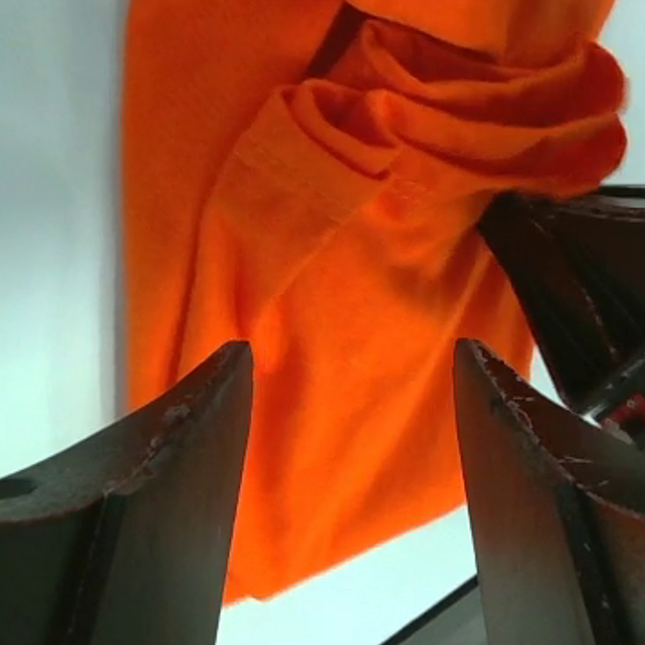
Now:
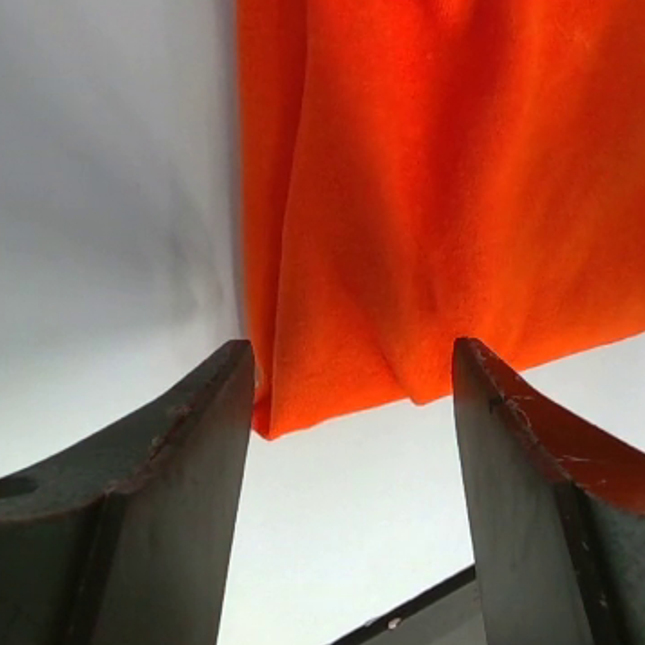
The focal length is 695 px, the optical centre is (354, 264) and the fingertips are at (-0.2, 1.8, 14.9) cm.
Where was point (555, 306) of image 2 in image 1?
[358, 515]
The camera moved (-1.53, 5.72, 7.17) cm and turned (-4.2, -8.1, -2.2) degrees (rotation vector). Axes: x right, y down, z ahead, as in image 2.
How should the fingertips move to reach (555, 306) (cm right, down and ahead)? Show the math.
Same point in image 1: (358, 515)
Lens distortion: small
With the camera's turn undone = (358, 515) rotated by (4.2, 8.1, 2.2) degrees = (447, 463)
Disparity in y = 463 − 306 = 157 px
Pixels from centre = 463 − 264 = 199 px
Depth = (focal length × move down − pixels from centre × move ahead) / disparity = (695 × 5.72 − 199 × 7.17) / 157 = (3975.4 − 1426.83) / 157 = 2548.57 / 157 = 16.2 cm
Right of the camera = (x − centre x) × depth / focal length = (555 − 354) × 16.2 / 695 = 4.7 cm
Down from the camera = (y − centre y) × depth / focal length = (306 − 264) × 16.2 / 695 = 1.0 cm
Offset = (right, down, depth) − fingertips = (4.7, 1.0, 16.2) − (-0.2, 1.8, 14.9) = (4.9, -0.8, 1.3) cm
Between the fingers? maybe
